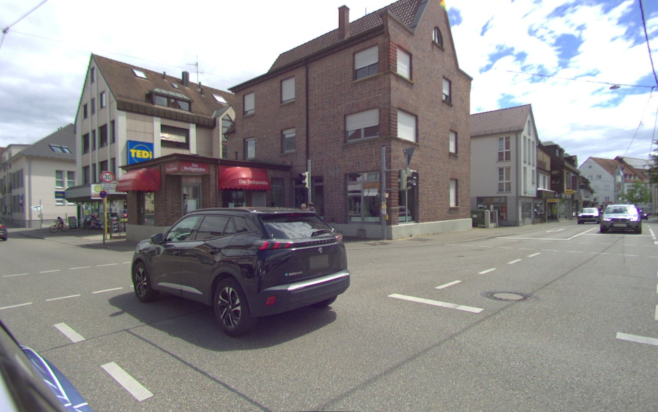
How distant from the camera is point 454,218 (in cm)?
2124

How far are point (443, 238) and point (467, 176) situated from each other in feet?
27.8

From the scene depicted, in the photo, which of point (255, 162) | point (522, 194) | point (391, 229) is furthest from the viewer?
point (522, 194)

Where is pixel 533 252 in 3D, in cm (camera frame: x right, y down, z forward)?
(678, 151, 1107)

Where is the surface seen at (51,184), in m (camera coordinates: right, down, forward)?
(-32.95, -2.36, 41.40)

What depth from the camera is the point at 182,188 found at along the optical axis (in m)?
17.0

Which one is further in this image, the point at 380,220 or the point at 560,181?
the point at 560,181

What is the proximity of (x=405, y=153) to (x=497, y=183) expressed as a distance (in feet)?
63.3

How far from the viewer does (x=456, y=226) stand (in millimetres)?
21303

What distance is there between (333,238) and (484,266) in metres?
6.41

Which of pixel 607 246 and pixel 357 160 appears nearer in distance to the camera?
pixel 607 246

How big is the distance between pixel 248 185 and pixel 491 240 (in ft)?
39.2

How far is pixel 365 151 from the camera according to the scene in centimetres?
1658

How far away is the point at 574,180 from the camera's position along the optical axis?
4722 cm

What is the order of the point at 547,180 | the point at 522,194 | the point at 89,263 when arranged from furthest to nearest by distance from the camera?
1. the point at 547,180
2. the point at 522,194
3. the point at 89,263

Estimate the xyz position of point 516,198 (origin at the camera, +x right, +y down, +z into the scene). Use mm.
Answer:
(16412, -555, 29106)

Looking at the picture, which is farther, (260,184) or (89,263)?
(260,184)

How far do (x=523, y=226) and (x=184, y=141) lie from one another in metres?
30.9

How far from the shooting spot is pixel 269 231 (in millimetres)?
3821

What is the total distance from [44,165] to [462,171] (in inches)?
1817

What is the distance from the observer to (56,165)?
4186cm

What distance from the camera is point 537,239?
16319 mm

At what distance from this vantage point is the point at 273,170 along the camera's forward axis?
64.0 feet
